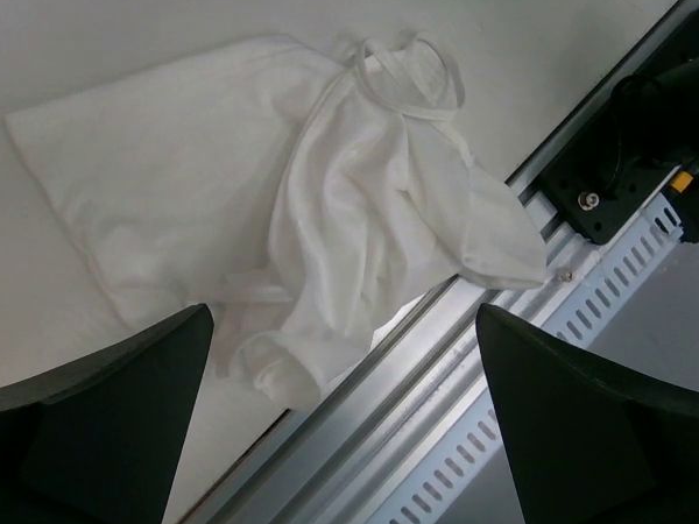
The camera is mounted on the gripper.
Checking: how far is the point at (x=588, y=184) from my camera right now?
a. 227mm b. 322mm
b

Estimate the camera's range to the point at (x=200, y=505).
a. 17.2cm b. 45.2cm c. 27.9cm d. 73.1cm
c

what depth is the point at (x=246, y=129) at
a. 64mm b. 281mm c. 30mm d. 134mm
b

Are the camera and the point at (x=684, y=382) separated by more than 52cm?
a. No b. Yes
a

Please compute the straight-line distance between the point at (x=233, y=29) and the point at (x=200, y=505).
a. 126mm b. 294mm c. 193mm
b

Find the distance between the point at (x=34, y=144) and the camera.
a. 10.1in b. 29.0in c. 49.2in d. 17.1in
a

